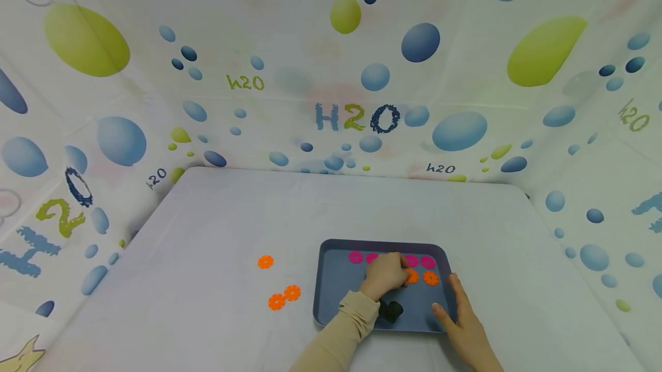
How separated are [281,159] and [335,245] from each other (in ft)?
1.069

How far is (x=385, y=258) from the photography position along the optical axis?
0.472m

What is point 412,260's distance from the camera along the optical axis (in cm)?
55.0

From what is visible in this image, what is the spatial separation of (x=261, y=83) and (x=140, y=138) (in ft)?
1.088

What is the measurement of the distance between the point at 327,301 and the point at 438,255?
10.18 inches

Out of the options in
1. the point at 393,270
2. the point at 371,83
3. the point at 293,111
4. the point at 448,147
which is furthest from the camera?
the point at 448,147

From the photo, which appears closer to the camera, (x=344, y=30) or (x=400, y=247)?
(x=344, y=30)

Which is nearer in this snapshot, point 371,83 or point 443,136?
point 371,83

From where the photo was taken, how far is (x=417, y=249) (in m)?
0.563

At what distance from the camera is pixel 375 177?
0.748 meters

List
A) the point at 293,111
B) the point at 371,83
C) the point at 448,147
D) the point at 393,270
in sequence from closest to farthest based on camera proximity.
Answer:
1. the point at 393,270
2. the point at 371,83
3. the point at 293,111
4. the point at 448,147

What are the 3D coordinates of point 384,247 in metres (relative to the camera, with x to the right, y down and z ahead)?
(0.107, 0.162, 0.575)

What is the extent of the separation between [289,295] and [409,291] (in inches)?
9.49

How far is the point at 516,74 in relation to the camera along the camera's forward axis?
0.484 m

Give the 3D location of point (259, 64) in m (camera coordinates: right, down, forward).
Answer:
(-0.159, -0.271, 0.500)

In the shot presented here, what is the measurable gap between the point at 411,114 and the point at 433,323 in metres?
0.482

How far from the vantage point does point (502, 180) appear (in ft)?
2.448

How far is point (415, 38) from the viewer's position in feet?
1.452

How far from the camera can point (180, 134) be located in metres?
0.668

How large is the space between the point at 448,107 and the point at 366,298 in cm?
47.1

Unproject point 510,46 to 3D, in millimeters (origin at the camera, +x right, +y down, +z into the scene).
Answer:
(310, -276, 444)

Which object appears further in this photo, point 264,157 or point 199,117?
point 264,157

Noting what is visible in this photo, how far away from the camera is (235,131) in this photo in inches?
25.04
